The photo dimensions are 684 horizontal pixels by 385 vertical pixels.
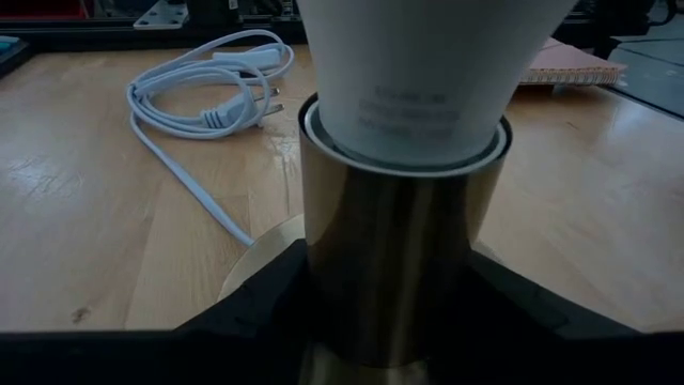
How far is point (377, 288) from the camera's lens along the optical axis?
7.3 cm

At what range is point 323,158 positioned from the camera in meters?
0.063

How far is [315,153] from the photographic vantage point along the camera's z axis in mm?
64

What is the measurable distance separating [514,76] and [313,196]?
42 mm

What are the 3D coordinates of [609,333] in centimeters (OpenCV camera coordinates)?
(4.3, 2.2, 5.6)

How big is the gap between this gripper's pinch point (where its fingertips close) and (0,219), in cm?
21.1

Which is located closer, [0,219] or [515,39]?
[515,39]

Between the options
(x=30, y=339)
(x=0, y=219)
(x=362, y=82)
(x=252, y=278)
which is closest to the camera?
(x=30, y=339)

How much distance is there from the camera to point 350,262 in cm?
7.2

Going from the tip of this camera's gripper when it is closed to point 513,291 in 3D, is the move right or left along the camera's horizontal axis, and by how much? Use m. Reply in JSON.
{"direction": "right", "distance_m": 0.025}

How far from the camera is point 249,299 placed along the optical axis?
6.8 cm

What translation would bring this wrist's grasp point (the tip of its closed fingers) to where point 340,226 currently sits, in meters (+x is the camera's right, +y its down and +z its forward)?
(-0.011, -0.013, -0.041)

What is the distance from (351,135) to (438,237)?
0.026 metres

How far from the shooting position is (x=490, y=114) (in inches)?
2.37

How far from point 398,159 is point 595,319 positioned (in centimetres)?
4.6

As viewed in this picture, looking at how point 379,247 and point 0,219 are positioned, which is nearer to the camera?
point 379,247

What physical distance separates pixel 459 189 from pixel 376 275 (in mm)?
24

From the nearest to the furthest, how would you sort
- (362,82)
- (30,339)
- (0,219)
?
(30,339)
(362,82)
(0,219)

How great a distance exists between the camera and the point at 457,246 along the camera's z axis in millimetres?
72

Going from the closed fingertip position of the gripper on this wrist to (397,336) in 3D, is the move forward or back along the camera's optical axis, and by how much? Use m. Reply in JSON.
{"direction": "back", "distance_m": 0.029}

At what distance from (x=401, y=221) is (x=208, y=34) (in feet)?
1.424

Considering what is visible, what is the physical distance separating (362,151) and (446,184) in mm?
16

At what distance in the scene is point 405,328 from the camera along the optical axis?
0.262 ft

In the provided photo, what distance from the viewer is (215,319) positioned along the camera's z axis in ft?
0.199

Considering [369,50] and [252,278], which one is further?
[252,278]

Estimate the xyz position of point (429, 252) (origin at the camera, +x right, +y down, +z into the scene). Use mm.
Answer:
(17, 11, 68)

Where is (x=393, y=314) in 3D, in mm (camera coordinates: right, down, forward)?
(11, 27, 77)
